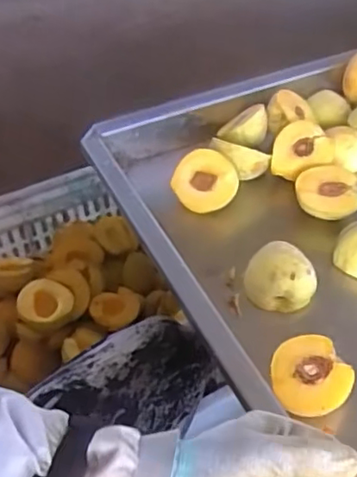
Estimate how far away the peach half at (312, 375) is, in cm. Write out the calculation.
Edge pixels: (269, 375), (355, 375)
Real span: about 7.0 cm
Span in the image = 355 - 269 = 86 px
Focal length: about 590 px
Distance from the camera = focal length * real span / span in the image = 590 * 7.0 / 86 = 48.0 cm
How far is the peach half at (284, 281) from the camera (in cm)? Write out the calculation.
Edge pixels: (243, 276), (316, 276)
Real span: about 7.0 cm
Span in the image = 316 - 243 = 73 px
Distance from the camera = focal length * real span / span in the image = 590 * 7.0 / 73 = 56.6 cm
